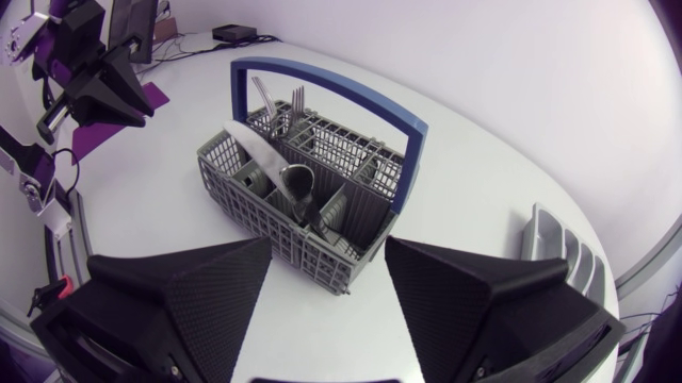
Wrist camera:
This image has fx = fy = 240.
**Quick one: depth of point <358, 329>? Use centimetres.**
24.5 cm.

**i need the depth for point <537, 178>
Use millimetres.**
I'd say 477 mm.

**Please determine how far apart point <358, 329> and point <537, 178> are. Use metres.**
I'd say 0.599 m.

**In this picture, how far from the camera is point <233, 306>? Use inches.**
2.8 in.

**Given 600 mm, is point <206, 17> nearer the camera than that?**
no

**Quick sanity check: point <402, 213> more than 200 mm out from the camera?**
yes

